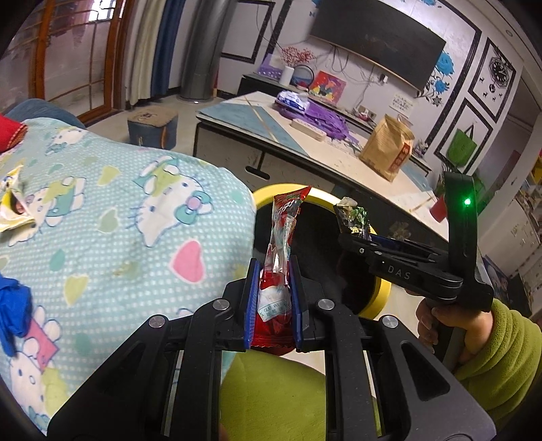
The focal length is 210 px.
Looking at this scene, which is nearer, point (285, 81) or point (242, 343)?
point (242, 343)

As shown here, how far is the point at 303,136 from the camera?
2.721ft

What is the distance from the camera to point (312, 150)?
0.756 metres

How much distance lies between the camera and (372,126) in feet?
5.373

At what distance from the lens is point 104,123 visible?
1255mm

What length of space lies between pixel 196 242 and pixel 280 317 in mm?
109

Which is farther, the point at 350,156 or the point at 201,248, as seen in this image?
the point at 350,156

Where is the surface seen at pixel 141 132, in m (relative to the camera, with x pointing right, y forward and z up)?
(-0.750, 0.974, 0.488)

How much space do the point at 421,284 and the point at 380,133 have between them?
81.2cm

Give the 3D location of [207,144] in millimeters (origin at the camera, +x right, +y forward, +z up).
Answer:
(-259, 797, 296)

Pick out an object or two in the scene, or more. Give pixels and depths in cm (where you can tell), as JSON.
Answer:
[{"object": "yellow-rimmed trash bin", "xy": [281, 192]}, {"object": "yellow wrapper", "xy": [14, 210]}, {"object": "bed", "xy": [112, 217], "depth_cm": 16.4}]

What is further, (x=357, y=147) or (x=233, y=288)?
(x=357, y=147)

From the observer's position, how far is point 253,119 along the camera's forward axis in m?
0.811

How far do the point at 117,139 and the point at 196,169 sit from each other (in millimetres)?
1467

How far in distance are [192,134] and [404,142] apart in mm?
1407

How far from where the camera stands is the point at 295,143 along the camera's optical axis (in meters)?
0.751

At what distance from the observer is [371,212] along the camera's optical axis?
740mm

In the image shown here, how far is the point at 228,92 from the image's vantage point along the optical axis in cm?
215.0
